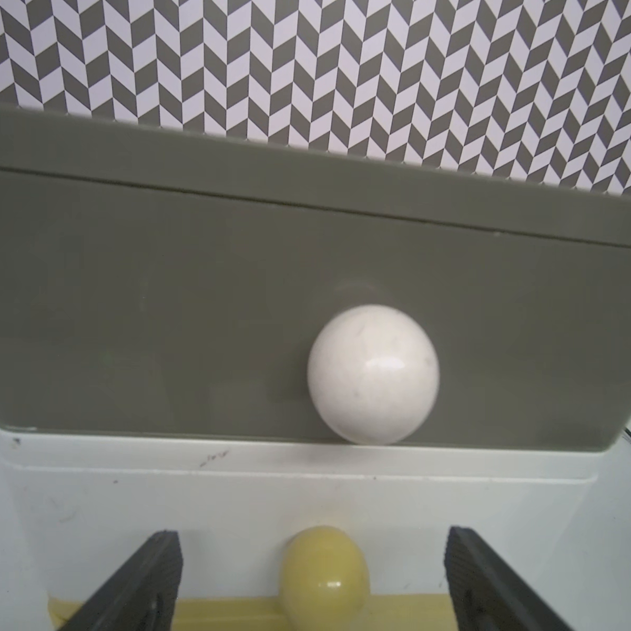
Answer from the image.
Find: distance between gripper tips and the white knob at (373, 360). About 52mm straight-line.
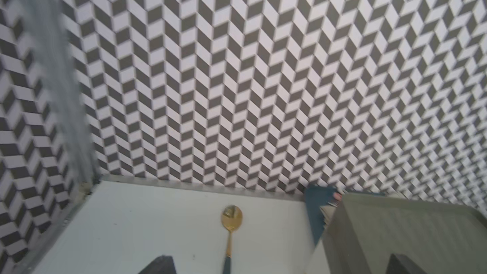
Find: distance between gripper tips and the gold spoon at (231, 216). About 383mm straight-line.
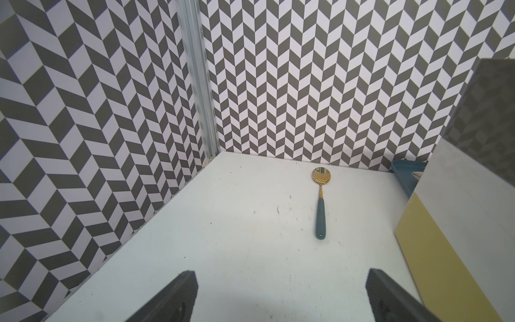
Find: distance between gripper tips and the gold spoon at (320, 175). About 315mm straight-line.
